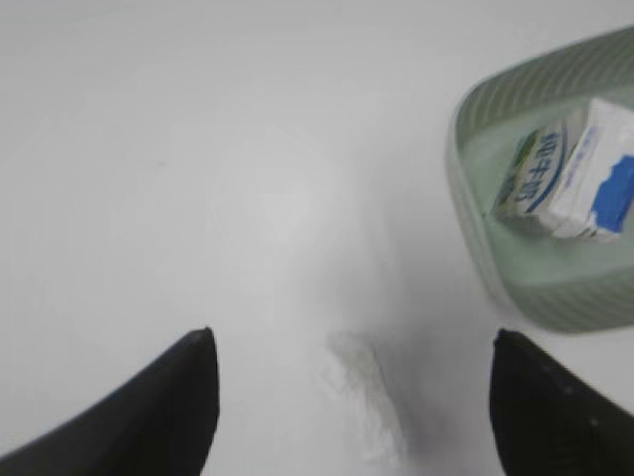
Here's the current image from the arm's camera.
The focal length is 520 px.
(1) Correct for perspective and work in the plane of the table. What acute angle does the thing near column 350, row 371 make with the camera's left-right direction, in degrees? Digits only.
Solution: 69
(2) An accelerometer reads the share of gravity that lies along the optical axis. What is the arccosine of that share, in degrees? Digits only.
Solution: 5
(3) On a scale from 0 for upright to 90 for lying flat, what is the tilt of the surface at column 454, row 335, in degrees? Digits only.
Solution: 90
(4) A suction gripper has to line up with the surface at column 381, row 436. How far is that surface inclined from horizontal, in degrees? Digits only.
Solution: 24
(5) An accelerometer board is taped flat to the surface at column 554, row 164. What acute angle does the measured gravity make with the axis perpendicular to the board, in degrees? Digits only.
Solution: 86
